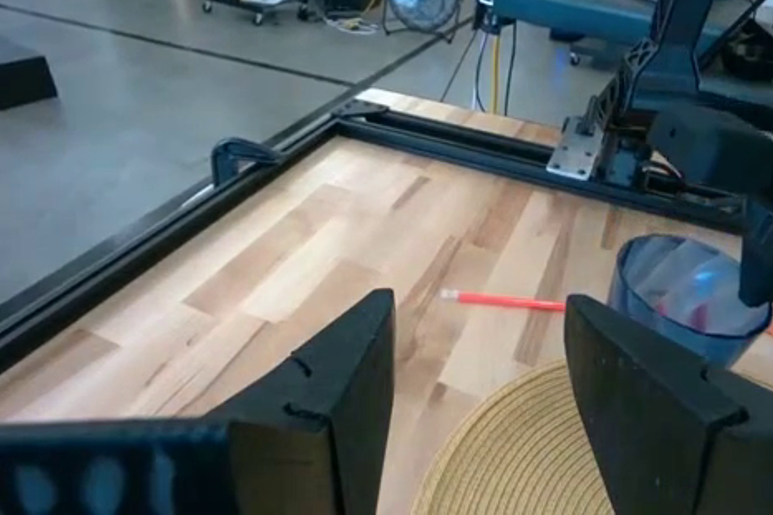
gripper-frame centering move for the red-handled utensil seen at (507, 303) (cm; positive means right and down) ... (4.8, 16.9)
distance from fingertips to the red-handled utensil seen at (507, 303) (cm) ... 36.0
